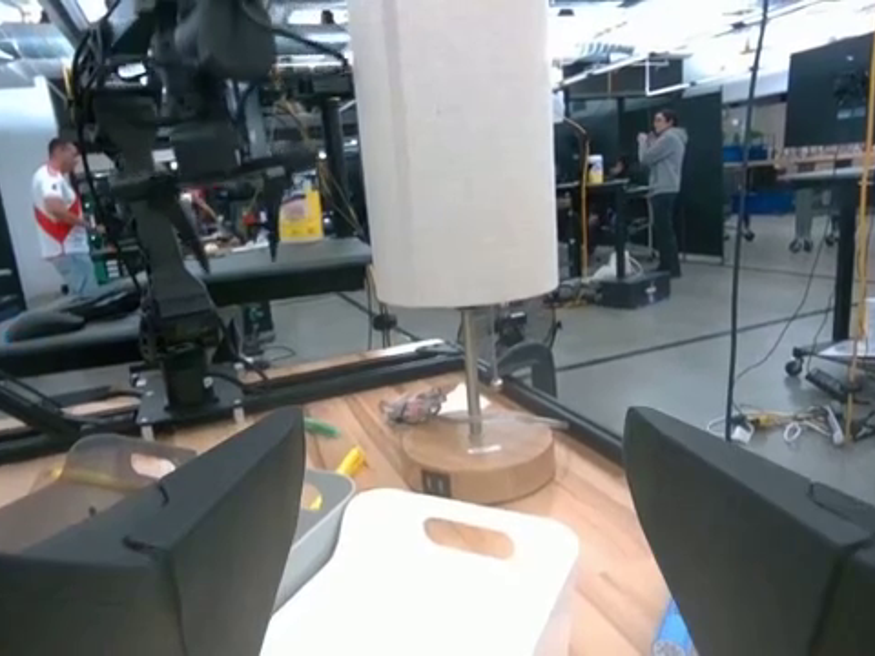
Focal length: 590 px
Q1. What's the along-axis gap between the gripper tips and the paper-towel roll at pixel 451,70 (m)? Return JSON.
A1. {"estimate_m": 0.330}

